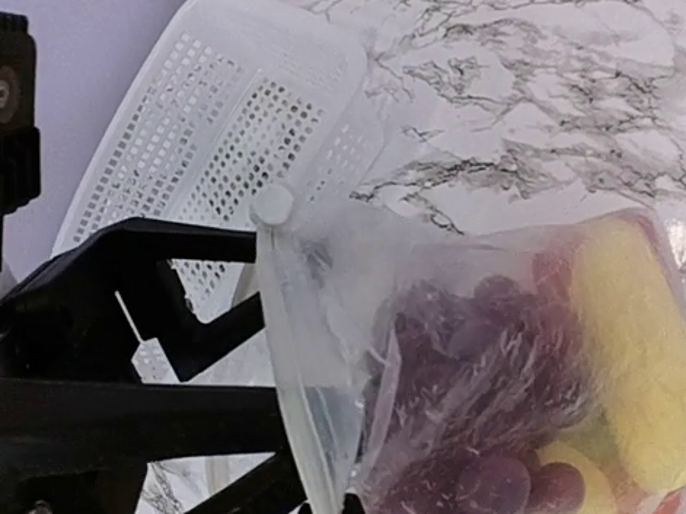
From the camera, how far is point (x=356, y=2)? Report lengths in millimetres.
It's about 448 millimetres away.
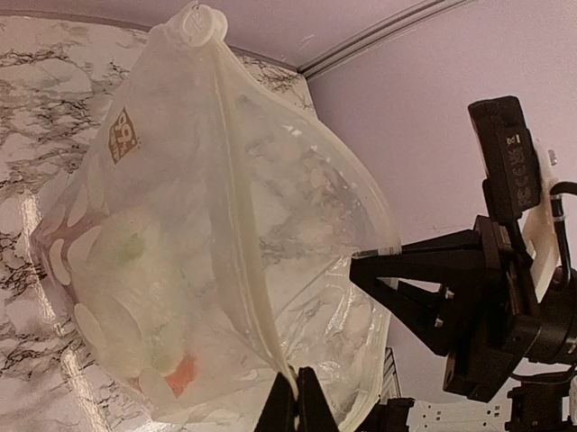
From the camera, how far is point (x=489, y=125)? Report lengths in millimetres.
It's about 98 millimetres away.
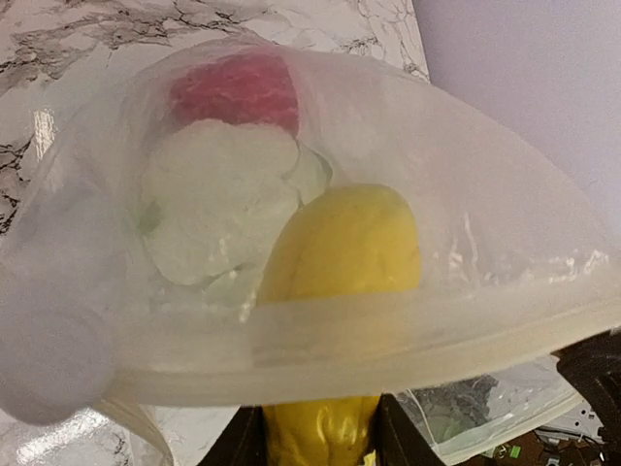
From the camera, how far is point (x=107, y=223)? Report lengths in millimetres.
It's about 171 millimetres away.
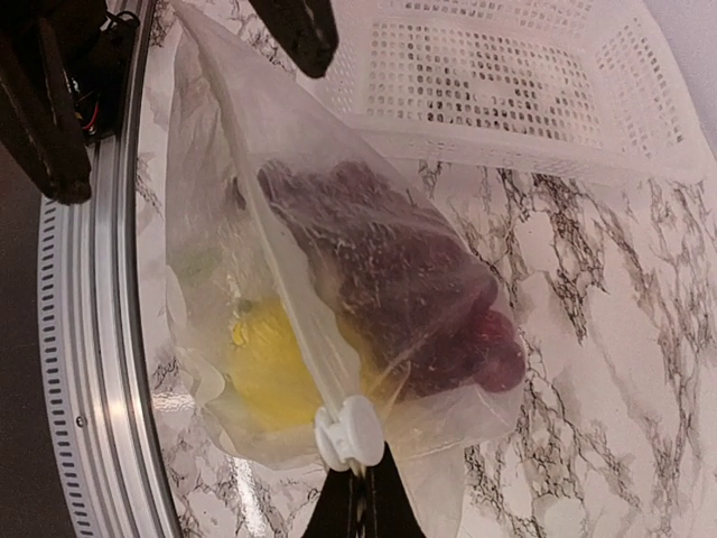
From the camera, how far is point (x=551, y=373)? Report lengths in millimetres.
It's about 292 millimetres away.
